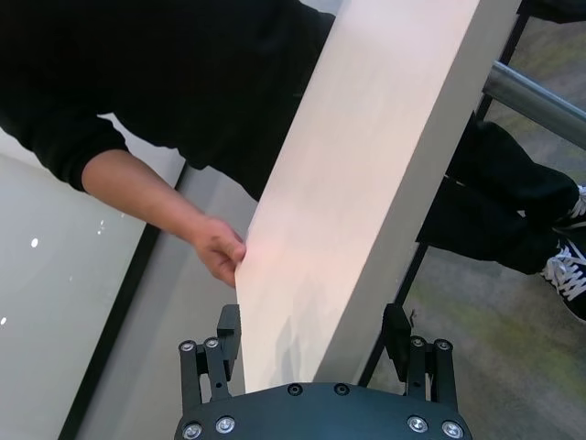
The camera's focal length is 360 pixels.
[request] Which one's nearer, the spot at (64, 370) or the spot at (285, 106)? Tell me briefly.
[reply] The spot at (285, 106), by the look of it.
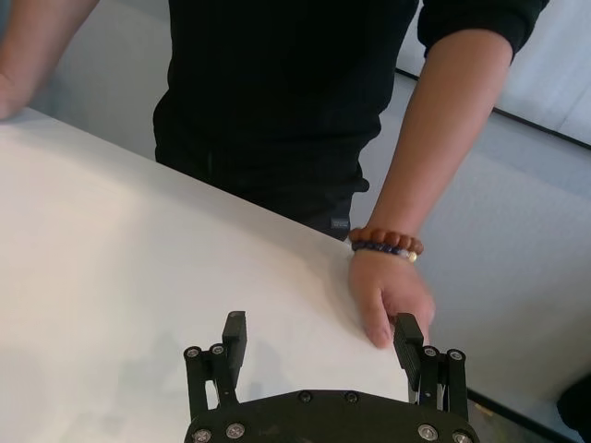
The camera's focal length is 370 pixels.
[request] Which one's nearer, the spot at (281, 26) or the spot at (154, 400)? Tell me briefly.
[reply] The spot at (154, 400), by the look of it.
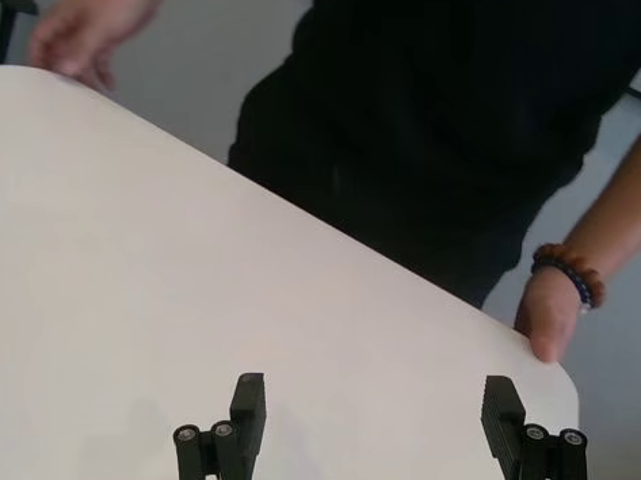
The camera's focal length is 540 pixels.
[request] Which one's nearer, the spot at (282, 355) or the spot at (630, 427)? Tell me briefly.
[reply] The spot at (282, 355), by the look of it.
